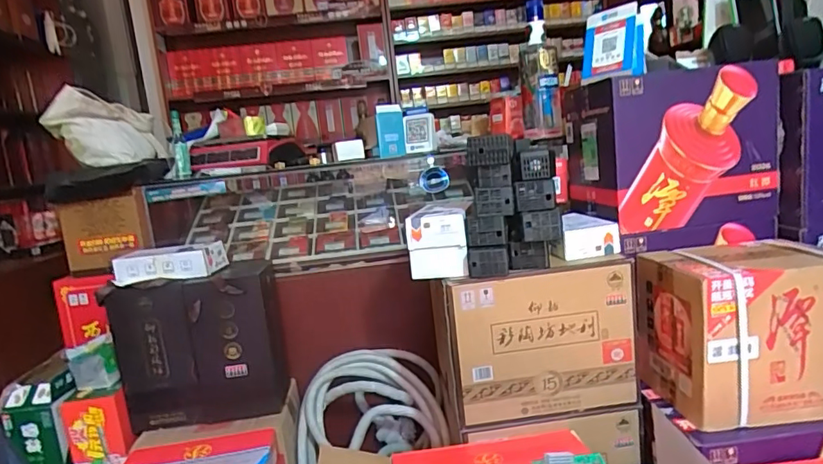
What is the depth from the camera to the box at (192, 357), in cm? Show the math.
Edge pixels: (116, 357), (282, 330)
True size across the line of sight: about 41.7 cm
Size in pixels = sqrt((282 - 116)^2 + (357 - 330)^2) = 168 px
Focal length: about 510 px
Distance = focal length * true size / size in pixels = 510 * 41.7 / 168 = 126.6 cm
